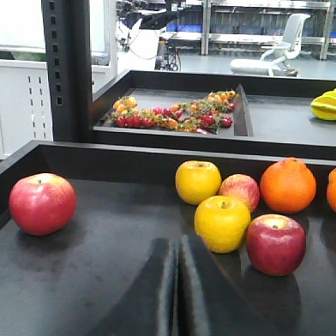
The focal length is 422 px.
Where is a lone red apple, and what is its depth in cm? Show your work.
Pixel: (43, 203)
Edges: (9, 204), (75, 204)
Apparent span = 75 - 9 = 66 px
Physical span ~ 9.4 cm
Depth = focal length * physical span / apparent span = 422 * 9.4 / 66 = 60.1 cm
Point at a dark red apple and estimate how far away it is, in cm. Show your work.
Pixel: (275, 244)
Edges: (275, 214), (275, 275)
Apparent span = 275 - 214 = 61 px
Physical span ~ 8.2 cm
Depth = focal length * physical span / apparent span = 422 * 8.2 / 61 = 56.7 cm
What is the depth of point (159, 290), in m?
0.087
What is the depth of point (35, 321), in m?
0.480
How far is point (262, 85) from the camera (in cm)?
156.4
